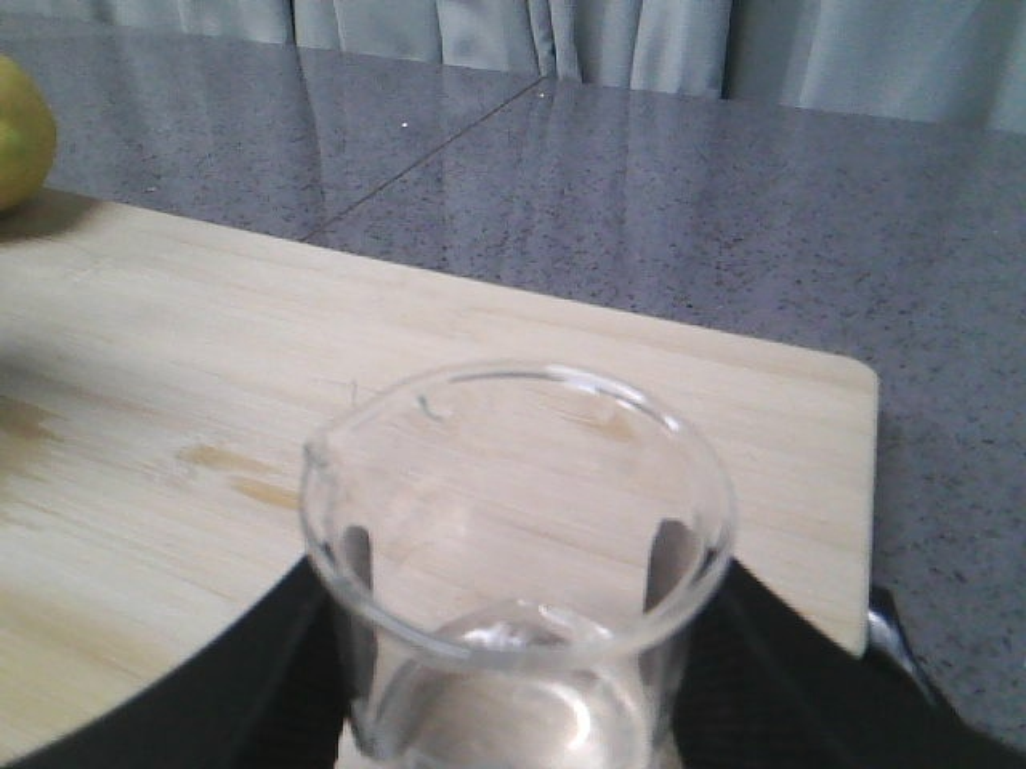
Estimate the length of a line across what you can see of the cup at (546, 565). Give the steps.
Physical span ≈ 4.9 cm
Endpoints: (315, 565), (727, 565)
Span in pixels = 727 - 315 = 412 px
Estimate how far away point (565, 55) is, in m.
0.53
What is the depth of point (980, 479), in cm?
20.6
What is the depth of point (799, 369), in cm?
21.6
